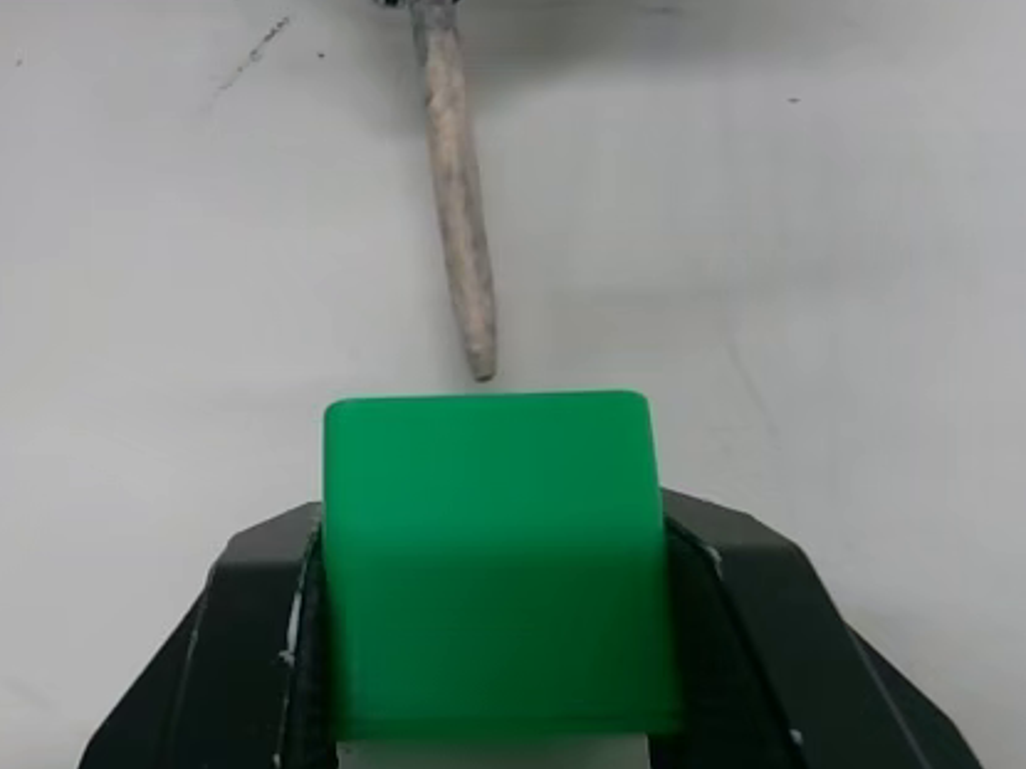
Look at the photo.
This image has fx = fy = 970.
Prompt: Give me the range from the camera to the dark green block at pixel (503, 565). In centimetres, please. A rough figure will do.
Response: approximately 8 cm

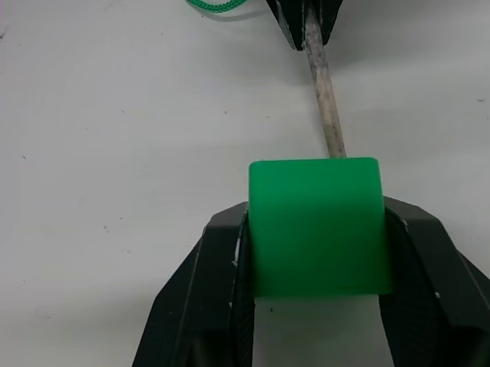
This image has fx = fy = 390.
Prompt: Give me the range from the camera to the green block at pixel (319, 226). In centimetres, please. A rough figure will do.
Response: approximately 8 cm

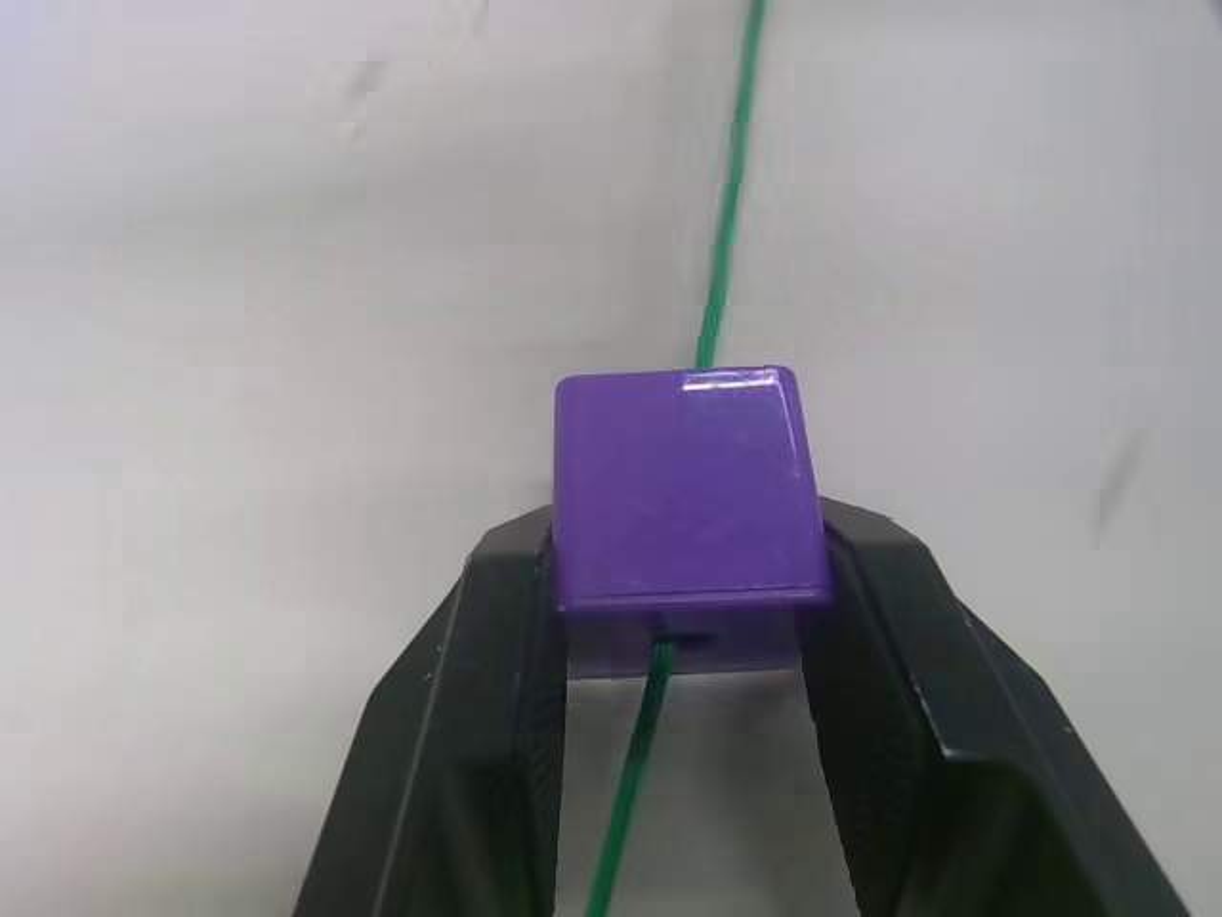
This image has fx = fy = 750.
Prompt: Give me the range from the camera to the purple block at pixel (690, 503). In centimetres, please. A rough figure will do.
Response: approximately 8 cm

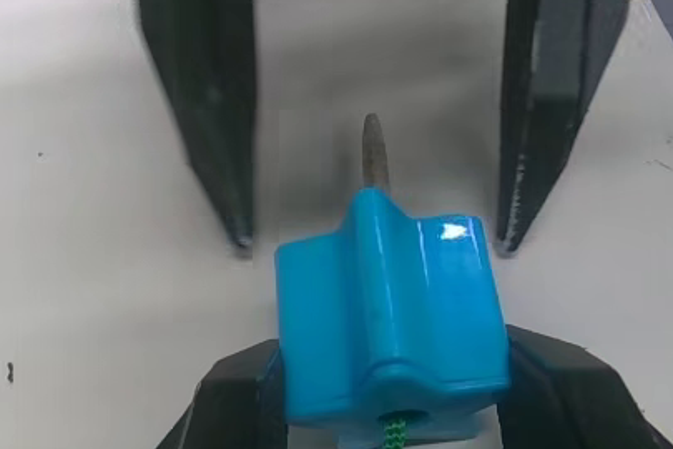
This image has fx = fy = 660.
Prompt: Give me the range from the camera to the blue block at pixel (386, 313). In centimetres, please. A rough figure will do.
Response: approximately 8 cm

